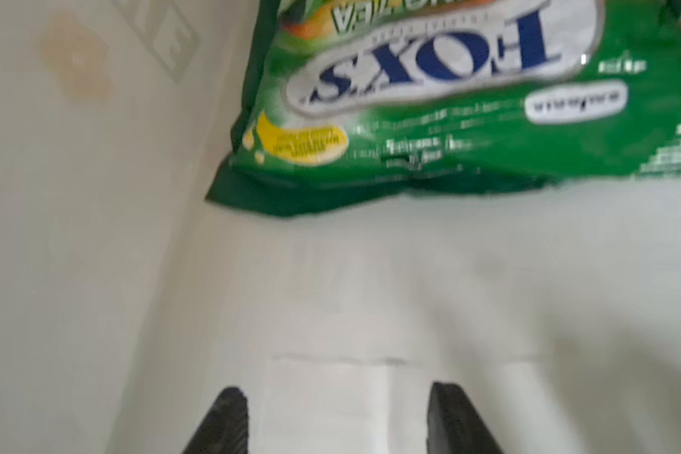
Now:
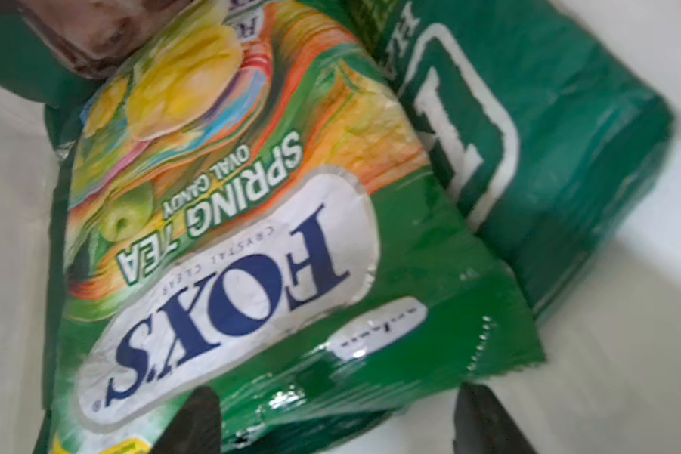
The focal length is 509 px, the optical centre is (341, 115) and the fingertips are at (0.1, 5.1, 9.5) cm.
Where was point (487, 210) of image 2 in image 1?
out of view
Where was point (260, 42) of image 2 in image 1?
out of view
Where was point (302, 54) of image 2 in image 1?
out of view
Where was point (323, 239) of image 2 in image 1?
[539, 28]
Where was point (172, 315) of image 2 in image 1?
[380, 56]
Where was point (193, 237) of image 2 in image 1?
[407, 10]
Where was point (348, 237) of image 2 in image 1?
[568, 29]
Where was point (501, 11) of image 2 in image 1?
out of view
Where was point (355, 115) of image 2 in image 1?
out of view
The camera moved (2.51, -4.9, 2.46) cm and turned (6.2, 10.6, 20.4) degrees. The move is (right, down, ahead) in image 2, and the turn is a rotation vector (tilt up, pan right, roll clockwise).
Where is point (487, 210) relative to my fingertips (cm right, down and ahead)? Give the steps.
In image 1: out of view, so can't triangulate
Depth ≈ 11.2 cm
Right of the camera = (x − centre x) × depth / focal length = (487 − 341) × 11.2 / 509 = 3.2 cm
Down from the camera = (y − centre y) × depth / focal length = (210 − 115) × 11.2 / 509 = 2.1 cm
Offset = (right, down, depth) − fingertips = (3.2, 2.1, 11.2) − (0.1, 5.1, 9.5) = (3.1, -3.0, 1.7) cm
Between the fingers? no
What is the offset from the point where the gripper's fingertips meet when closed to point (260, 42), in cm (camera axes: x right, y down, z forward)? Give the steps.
In image 1: out of view, so can't triangulate
Depth ≈ 16.2 cm
Right of the camera = (x − centre x) × depth / focal length = (260 − 341) × 16.2 / 509 = -2.6 cm
Down from the camera = (y − centre y) × depth / focal length = (42 − 115) × 16.2 / 509 = -2.3 cm
Offset = (right, down, depth) − fingertips = (-2.6, -2.3, 16.2) − (0.1, 5.1, 9.5) = (-2.7, -7.4, 6.7) cm
Between the fingers? no
